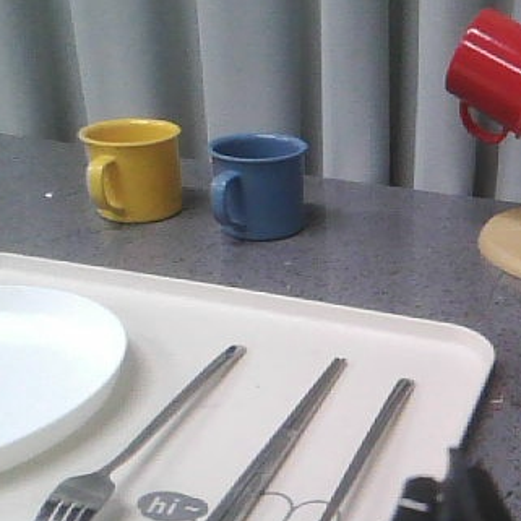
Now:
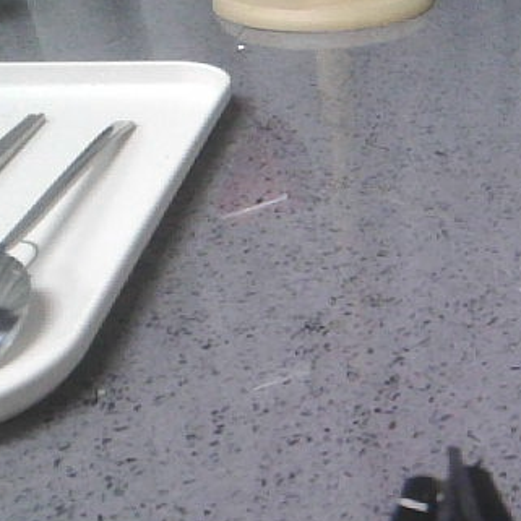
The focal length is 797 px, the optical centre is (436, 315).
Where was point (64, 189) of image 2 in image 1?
[363, 459]
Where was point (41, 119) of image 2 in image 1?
[344, 363]
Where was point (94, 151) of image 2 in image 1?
[385, 416]
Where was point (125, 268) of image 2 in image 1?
out of view
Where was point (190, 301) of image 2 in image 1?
out of view
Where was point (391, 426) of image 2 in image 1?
out of view
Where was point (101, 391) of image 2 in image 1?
out of view
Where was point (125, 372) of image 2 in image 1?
out of view
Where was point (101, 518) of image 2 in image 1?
out of view
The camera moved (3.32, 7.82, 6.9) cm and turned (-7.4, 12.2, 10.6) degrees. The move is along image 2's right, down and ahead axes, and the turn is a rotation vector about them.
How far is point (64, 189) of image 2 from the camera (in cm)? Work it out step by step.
Same point in image 1: (363, 459)
Lens distortion: small
With the camera's turn undone = (363, 459) rotated by (7.4, -12.2, -10.6) degrees = (209, 386)
Shift in y = 386 - 189 = 197 px
Pixels from centre = 386 - 315 = 71 px
Depth = (focal length * move down - pixels from centre * move ahead) / shift = (797 * 7.82 - 71 * 6.9) / 197 = (6232.54 - 489.9) / 197 = 5742.64 / 197 = 29.2 cm
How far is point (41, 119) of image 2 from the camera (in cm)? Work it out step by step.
Same point in image 1: (344, 363)
Lens distortion: small
With the camera's turn undone = (344, 363) rotated by (7.4, -12.2, -10.6) degrees = (167, 293)
Shift in y = 293 - 119 = 174 px
Pixels from centre = 293 - 315 = -22 px
Depth = (focal length * move down - pixels from centre * move ahead) / shift = (797 * 7.82 - (-22) * 6.9) / 174 = (6232.54 - (-151.8)) / 174 = 6384.34 / 174 = 36.7 cm
